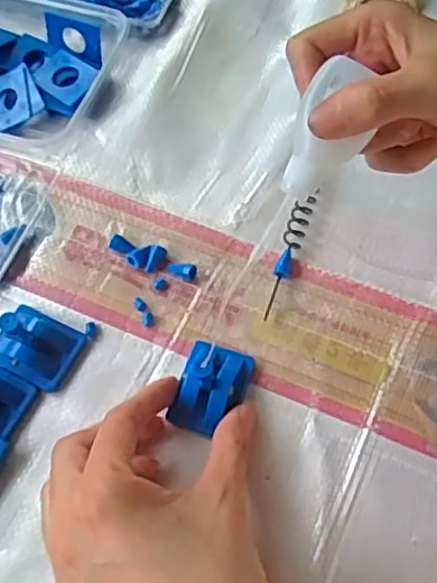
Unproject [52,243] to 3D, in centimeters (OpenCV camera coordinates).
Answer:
(-9.6, -3.0, 40.6)

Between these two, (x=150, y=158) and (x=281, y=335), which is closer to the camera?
(x=281, y=335)

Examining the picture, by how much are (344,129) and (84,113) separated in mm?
224

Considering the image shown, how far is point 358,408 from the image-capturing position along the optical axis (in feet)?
1.14

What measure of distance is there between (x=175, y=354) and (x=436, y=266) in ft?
0.51

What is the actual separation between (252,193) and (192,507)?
189 mm

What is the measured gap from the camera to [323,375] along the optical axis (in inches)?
14.02

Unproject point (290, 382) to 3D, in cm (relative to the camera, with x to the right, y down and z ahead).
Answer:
(3.9, 4.6, 35.9)

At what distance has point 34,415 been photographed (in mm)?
370

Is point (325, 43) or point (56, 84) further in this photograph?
point (56, 84)

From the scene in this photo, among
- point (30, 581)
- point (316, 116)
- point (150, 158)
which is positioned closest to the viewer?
point (316, 116)

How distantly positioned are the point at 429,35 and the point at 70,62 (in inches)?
9.93

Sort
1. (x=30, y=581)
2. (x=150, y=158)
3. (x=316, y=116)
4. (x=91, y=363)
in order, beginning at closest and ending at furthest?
(x=316, y=116) → (x=30, y=581) → (x=91, y=363) → (x=150, y=158)

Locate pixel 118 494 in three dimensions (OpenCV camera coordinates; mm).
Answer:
(-38, 79, 285)

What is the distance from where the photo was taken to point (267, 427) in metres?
0.35

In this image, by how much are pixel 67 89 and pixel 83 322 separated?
0.16m

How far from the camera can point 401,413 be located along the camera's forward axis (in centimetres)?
34.5

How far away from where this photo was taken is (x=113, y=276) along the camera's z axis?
393mm

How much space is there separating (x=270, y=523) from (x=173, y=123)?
0.810 ft

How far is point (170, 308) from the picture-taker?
383 millimetres

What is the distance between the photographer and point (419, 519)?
0.32 meters

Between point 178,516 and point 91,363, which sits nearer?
point 178,516

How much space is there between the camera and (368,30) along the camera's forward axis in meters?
0.30
